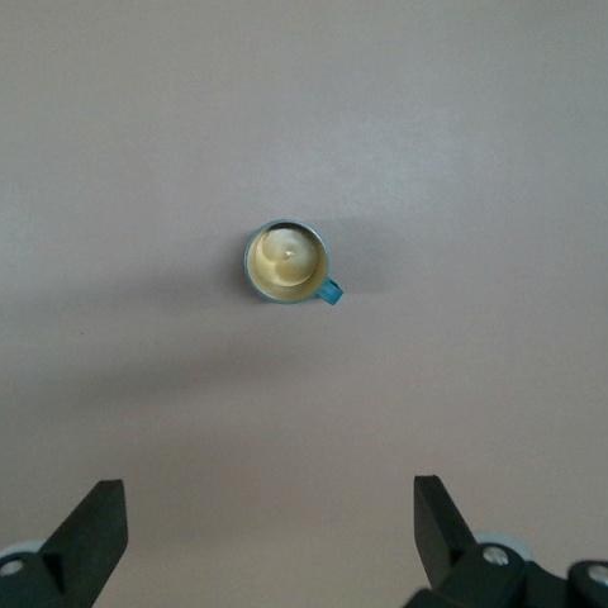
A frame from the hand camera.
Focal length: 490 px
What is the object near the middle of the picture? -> A blue cup with a handle
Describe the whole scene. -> A small blue cup with a cream-coloured inside sits on a plain, pale surface, seen from above. Its handle points towards the lower right, and soft shadows fall around it. Two dark gripper fingers show at the bottom corners of the picture.
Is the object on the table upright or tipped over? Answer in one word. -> Upright
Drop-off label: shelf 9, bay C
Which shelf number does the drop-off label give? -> Shelf 9
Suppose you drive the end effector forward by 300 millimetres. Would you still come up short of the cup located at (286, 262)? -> Yep
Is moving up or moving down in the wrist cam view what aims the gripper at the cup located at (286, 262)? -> up
